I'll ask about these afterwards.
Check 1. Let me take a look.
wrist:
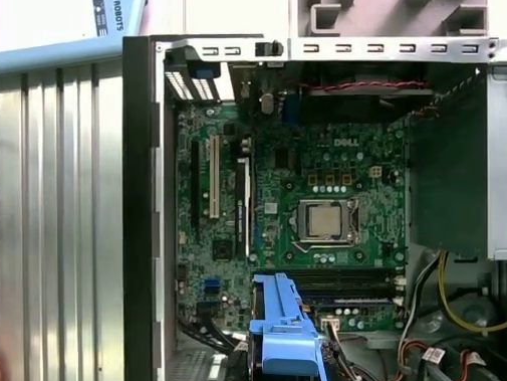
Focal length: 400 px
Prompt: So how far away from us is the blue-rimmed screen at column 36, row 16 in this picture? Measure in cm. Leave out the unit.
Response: 42.7

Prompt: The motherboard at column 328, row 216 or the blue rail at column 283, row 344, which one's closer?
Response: blue rail

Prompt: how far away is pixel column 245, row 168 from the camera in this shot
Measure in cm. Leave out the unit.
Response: 35.7

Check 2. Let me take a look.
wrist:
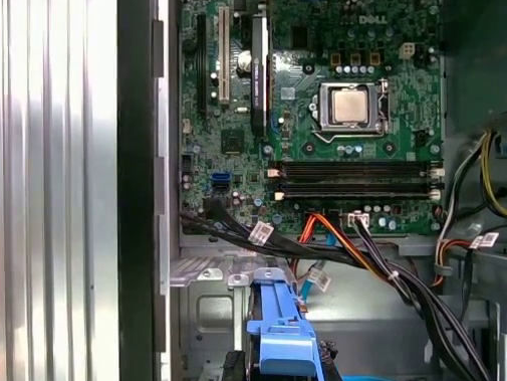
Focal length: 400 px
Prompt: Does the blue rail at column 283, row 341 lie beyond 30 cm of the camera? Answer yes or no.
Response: No.

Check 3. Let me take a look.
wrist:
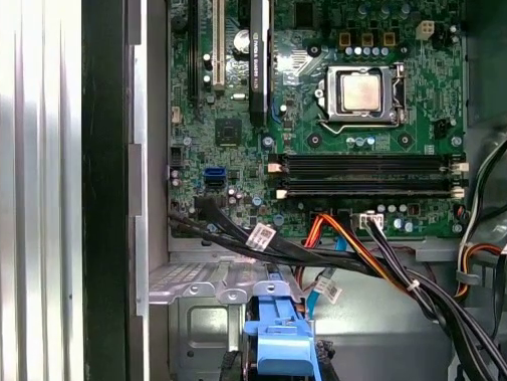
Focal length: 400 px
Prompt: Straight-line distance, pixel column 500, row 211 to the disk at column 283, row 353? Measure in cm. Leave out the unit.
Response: 29.6

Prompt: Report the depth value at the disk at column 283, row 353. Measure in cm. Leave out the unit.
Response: 11.8

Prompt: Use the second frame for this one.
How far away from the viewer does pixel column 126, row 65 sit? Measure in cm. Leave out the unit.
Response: 21.8

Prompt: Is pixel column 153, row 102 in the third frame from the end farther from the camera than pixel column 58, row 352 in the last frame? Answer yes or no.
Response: No.

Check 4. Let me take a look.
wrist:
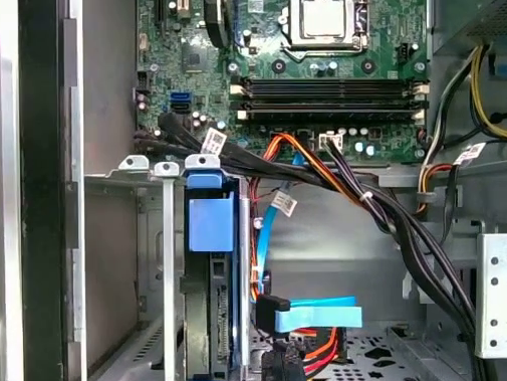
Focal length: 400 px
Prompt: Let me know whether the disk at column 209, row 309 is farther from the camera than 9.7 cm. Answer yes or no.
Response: Yes.

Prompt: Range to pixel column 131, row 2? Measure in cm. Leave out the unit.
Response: 33.9

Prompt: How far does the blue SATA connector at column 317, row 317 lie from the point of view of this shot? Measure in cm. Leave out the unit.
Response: 15.5

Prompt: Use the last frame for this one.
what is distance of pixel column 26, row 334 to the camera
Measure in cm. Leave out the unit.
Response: 17.9

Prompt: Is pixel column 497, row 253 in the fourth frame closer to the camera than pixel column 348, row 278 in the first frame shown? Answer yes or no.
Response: Yes.

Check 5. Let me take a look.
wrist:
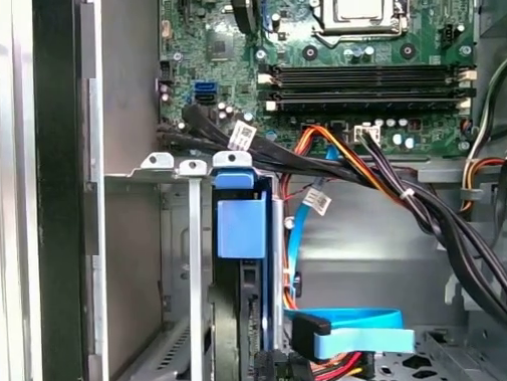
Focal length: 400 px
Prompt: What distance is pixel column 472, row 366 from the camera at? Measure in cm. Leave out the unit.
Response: 26.7

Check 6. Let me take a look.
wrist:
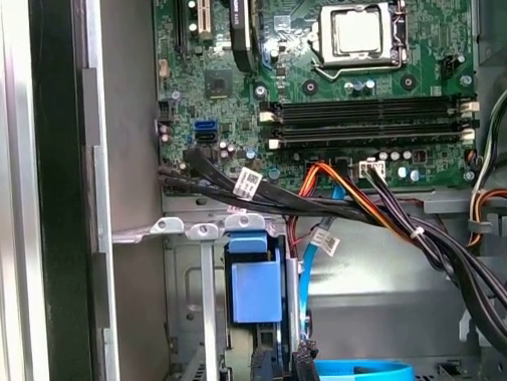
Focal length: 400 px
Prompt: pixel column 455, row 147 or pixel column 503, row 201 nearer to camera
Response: pixel column 503, row 201

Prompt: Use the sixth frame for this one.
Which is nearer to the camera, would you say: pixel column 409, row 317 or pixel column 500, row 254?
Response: pixel column 500, row 254

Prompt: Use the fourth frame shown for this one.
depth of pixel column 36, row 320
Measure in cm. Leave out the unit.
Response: 17.9

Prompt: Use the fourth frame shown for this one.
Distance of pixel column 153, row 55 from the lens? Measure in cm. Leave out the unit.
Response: 34.1

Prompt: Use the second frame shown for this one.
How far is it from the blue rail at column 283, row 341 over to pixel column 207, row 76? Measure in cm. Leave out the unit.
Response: 30.0

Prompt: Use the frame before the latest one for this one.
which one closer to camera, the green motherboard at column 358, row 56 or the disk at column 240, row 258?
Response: disk

